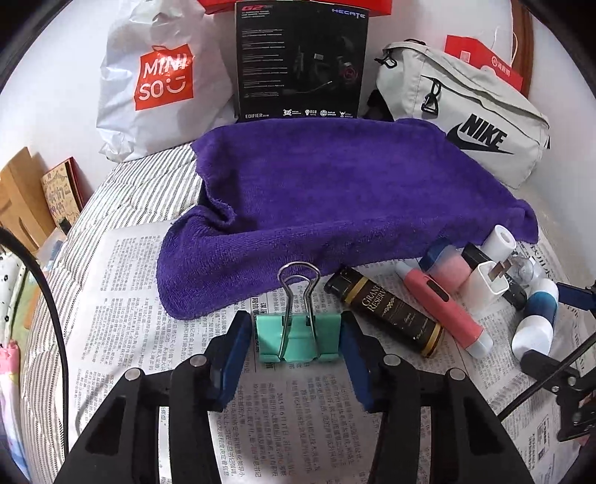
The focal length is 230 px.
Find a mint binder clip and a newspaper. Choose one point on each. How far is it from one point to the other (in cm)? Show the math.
Mint binder clip: pixel (292, 338), depth ≈ 10.7 cm
Newspaper: pixel (294, 422), depth ≈ 9.0 cm
Difference across the image ≈ 4.0 cm
Depth difference = 10.7 - 9.0 = 1.7 cm
Distance = √(difference across the image² + depth difference²) = √(4.0² + 1.7²) = 4.3 cm
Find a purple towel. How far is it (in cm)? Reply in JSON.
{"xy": [327, 194], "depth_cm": 19.6}
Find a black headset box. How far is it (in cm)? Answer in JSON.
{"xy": [313, 84], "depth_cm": 29.7}
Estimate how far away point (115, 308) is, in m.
0.123
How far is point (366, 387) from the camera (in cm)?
6.5
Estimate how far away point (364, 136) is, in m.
0.271
